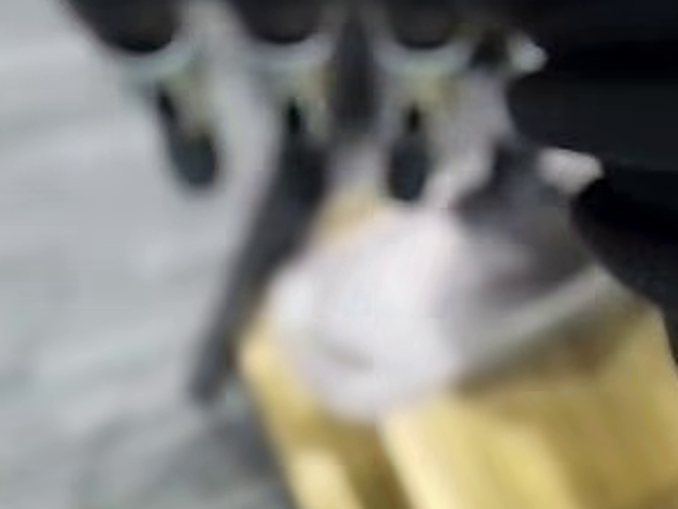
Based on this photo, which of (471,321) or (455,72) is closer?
(455,72)

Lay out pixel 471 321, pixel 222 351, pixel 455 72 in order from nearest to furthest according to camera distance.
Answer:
pixel 455 72, pixel 471 321, pixel 222 351

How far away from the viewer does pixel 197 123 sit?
0.155 metres

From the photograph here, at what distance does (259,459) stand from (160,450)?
84 mm

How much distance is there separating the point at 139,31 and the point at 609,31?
0.073m

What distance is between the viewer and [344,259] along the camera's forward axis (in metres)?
0.364

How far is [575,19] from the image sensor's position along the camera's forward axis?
0.239ft

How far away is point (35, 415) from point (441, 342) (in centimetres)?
41.0

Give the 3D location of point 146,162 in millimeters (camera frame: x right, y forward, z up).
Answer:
(-188, 740, 89)

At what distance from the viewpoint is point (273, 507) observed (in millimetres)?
614

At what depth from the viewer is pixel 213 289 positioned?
693 millimetres

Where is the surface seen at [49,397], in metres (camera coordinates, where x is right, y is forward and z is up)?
(-0.241, 0.614, -0.121)

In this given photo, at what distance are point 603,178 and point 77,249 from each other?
0.645 metres

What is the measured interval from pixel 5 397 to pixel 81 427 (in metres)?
0.064

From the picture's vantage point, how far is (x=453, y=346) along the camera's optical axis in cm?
33.8

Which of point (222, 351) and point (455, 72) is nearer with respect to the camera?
point (455, 72)

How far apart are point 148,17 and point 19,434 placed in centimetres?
56.9

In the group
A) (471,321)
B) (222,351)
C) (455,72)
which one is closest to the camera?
(455,72)

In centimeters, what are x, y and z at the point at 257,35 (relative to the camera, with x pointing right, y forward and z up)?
(-1.6, 14.7, 4.2)

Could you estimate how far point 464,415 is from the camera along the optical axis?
336 mm

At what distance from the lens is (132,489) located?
59.6cm

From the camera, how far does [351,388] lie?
350 millimetres
